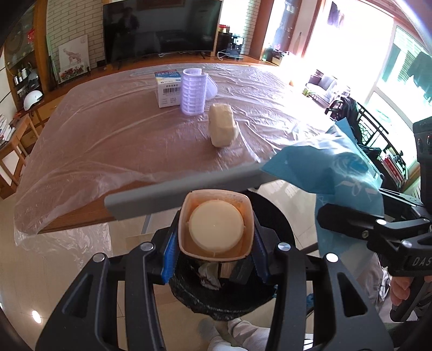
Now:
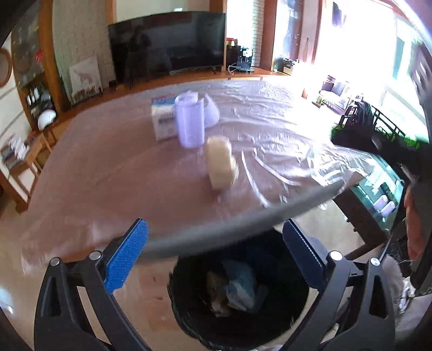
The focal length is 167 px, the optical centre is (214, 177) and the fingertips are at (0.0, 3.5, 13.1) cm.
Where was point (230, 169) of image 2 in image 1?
[233, 128]
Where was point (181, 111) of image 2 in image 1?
[187, 81]
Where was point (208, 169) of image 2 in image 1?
[211, 130]
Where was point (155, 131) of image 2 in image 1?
[159, 100]
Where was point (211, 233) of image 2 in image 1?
[217, 178]
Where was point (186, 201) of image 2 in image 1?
[189, 157]
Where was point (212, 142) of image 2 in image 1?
[217, 106]
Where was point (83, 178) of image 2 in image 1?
[85, 139]
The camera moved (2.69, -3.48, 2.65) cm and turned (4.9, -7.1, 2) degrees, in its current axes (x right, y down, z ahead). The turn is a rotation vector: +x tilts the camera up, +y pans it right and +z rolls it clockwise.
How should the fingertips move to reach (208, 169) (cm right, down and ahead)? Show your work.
Match in image 1: (211, 130)
Lens distortion: too large to triangulate
Estimated depth: about 17.2 cm
Right of the camera = (x - centre x) * depth / focal length = (208 - 214) * 17.2 / 167 = -0.6 cm
Down from the camera = (y - centre y) * depth / focal length = (169 - 177) * 17.2 / 167 = -0.8 cm
From the fingertips = (right, down, depth) - fingertips = (-0.6, -0.8, 17.2) - (0.0, 3.5, 13.1) = (-0.6, -4.3, 4.1) cm
Between the fingers? no
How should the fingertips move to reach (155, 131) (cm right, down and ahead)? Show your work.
Match in image 1: (159, 100)
Lens distortion: too large to triangulate
Estimated depth: about 24.2 cm
Right of the camera: about -9.1 cm
Down from the camera: about -7.2 cm
From the fingertips = (right, down, depth) - fingertips = (-9.1, -7.2, 24.2) - (0.0, 3.5, 13.1) = (-9.1, -10.7, 11.1) cm
Between the fingers? no
